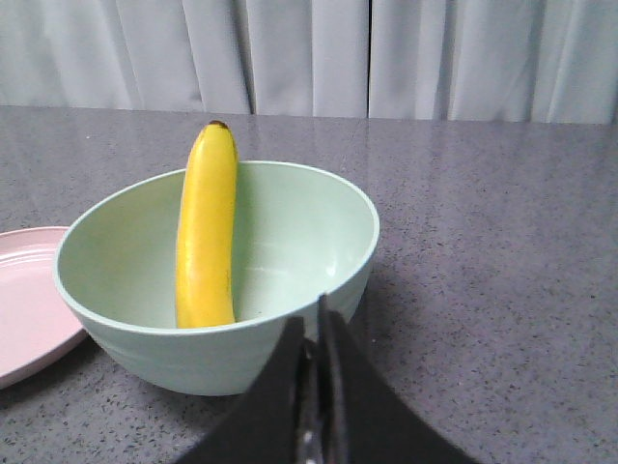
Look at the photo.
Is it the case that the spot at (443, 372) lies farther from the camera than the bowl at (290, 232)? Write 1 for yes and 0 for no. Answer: 0
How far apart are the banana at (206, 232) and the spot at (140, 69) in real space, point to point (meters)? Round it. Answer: 0.58
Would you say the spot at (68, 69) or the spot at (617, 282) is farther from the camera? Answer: spot at (68, 69)
